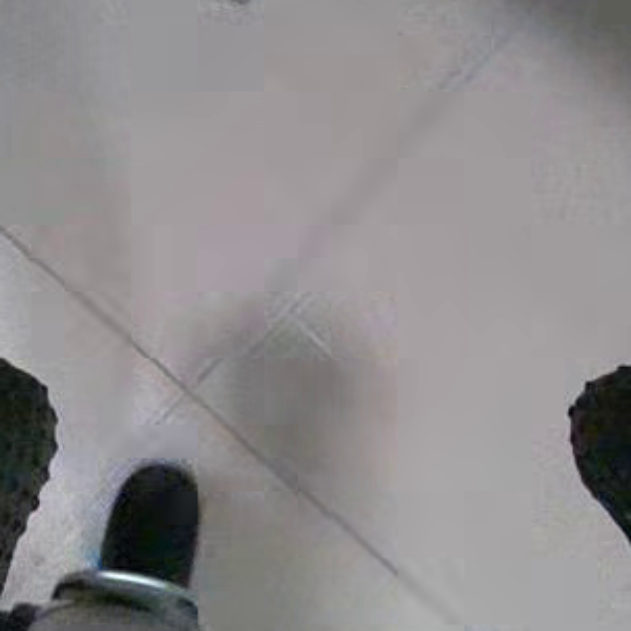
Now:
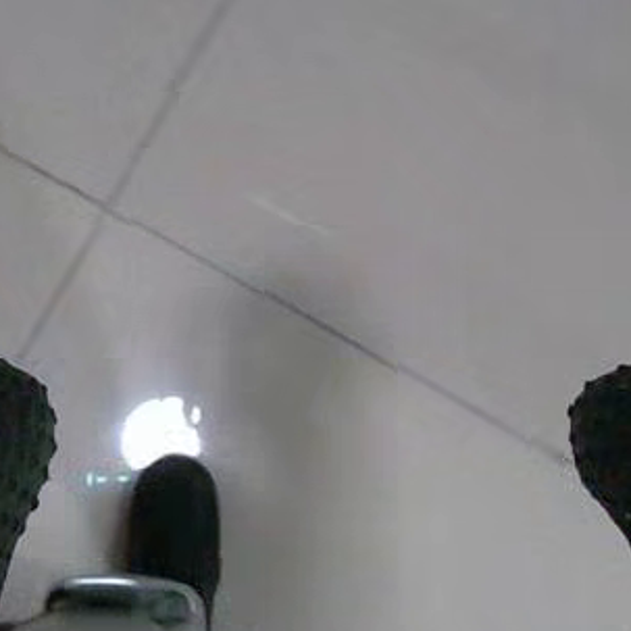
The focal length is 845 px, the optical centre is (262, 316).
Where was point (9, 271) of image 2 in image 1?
[60, 442]
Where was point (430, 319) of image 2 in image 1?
[450, 576]
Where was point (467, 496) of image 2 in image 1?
out of view
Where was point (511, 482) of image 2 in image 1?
out of view
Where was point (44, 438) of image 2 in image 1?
on the gripper
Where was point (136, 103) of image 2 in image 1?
[218, 307]
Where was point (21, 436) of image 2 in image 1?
on the gripper
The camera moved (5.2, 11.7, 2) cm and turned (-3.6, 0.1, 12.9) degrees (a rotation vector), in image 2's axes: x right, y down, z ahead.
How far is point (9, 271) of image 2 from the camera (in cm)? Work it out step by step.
Same point in image 1: (60, 442)
Lens distortion: small
Corrected for the turn = (60, 442) rotated by (3.6, -0.1, -12.9) degrees = (87, 430)
Disparity in y = 430 - 271 = 159 px
Pixels from centre = 430 - 316 = 114 px
Depth = (focal length * move down - pixels from centre * move ahead) / disparity = (845 * 11.7 - 114 * 2) / 159 = (9886.5 - 228) / 159 = 9658.5 / 159 = 60.7 cm
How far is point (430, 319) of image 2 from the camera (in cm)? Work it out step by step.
Same point in image 1: (450, 576)
Lens distortion: small
Corrected for the turn = (450, 576) rotated by (3.6, -0.1, -12.9) degrees = (492, 472)
Disparity in y = 472 - 319 = 153 px
Pixels from centre = 472 - 316 = 156 px
Depth = (focal length * move down - pixels from centre * move ahead) / disparity = (845 * 11.7 - 156 * 2) / 153 = (9886.5 - 312) / 153 = 9574.5 / 153 = 62.6 cm
